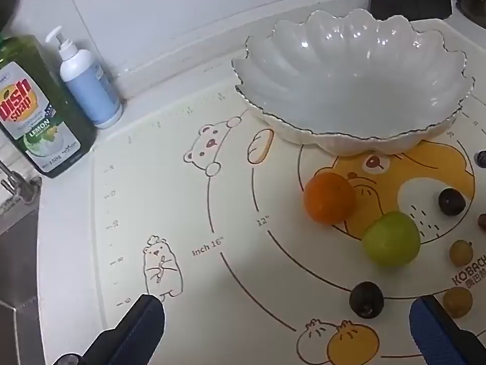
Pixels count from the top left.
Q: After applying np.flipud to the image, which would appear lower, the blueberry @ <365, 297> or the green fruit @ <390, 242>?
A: the green fruit
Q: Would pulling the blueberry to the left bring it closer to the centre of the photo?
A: yes
